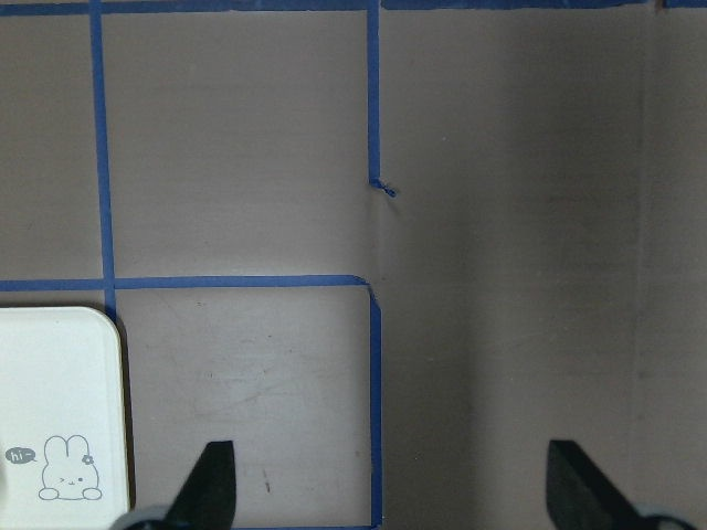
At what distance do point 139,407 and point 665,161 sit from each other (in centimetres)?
52.8

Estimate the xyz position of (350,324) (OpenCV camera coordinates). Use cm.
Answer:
(-0.5, 5.2, 46.9)

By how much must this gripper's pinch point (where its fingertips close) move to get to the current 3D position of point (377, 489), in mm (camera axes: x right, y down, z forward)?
(7, 152, 323)

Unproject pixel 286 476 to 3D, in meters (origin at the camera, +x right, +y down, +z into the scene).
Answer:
(-0.065, 0.197, 0.481)

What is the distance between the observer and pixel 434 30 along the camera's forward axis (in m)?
0.45

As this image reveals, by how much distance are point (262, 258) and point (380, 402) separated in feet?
0.56

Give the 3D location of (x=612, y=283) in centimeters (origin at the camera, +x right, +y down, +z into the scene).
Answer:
(23.4, 1.5, 46.7)

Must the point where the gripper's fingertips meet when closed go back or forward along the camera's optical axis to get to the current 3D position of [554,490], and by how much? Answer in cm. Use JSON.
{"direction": "back", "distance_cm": 1.9}

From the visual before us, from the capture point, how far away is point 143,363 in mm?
471

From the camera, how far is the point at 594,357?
1.551 ft

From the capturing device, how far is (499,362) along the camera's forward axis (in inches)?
18.62

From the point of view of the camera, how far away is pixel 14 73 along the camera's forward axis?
44.8 centimetres

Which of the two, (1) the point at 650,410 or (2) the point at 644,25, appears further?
(1) the point at 650,410

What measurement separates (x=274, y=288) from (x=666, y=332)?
1.190 ft

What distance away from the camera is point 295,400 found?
47.5cm

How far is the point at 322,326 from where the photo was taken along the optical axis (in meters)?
0.47

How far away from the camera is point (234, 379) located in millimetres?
473

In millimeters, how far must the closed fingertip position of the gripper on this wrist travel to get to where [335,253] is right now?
313

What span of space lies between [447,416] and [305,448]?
13.6cm

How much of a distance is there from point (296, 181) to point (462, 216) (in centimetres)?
15.2

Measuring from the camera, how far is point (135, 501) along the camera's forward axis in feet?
1.58

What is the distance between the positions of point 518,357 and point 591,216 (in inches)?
5.63

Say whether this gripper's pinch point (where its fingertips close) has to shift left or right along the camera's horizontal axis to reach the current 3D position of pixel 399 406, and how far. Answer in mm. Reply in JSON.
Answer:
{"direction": "right", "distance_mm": 28}
